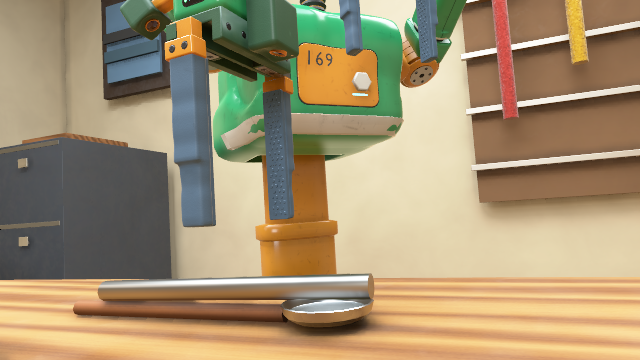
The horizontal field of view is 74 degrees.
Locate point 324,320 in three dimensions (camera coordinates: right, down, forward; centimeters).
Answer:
(0.3, 8.1, 24.4)

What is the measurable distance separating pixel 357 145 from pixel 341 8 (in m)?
0.325

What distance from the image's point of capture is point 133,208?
2.171m

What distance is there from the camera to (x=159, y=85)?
2510 mm

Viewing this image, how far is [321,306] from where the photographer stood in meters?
0.292

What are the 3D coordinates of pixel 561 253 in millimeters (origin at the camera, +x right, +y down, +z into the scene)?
(1012, 308, 1780)

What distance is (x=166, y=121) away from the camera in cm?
257.9

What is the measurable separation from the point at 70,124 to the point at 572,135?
2955 millimetres

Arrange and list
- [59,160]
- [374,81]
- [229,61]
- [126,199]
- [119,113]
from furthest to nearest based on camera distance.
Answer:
[119,113]
[126,199]
[59,160]
[374,81]
[229,61]

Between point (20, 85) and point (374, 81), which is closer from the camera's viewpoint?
point (374, 81)

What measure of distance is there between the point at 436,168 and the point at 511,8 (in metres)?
0.754

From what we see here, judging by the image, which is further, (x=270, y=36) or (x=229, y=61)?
(x=229, y=61)

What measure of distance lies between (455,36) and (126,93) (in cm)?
192.5

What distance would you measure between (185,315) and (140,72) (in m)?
2.536

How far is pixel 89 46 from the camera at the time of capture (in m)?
2.848

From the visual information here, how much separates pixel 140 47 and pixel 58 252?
51.18 inches

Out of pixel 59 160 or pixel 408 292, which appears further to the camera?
pixel 59 160

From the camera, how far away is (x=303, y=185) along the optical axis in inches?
31.29

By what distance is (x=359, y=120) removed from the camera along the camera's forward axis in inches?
25.49

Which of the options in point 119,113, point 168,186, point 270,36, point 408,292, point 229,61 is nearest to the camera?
point 270,36

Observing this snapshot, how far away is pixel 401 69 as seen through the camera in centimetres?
69.4

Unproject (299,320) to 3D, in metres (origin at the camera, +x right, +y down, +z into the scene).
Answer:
(-0.012, 0.083, 0.250)

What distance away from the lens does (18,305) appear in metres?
0.416
